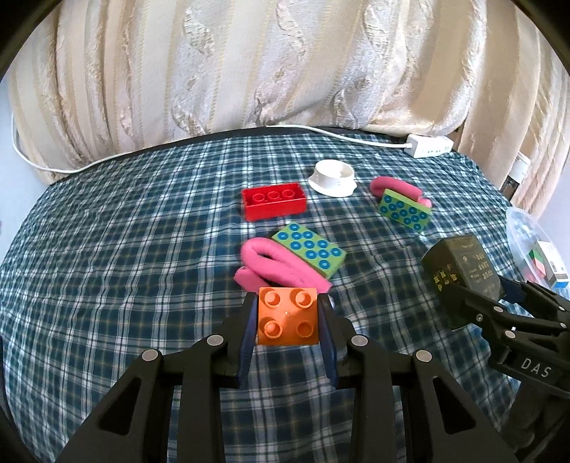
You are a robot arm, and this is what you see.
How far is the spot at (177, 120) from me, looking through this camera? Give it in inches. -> 14.3
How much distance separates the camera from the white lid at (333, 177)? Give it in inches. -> 10.0
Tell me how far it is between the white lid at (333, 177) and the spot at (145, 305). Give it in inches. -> 9.6
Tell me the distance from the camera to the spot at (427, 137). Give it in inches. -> 14.4
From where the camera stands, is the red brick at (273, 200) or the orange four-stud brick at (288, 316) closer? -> orange four-stud brick
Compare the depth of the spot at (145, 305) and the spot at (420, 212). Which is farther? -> spot at (420, 212)
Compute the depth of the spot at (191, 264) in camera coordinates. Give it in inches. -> 7.4
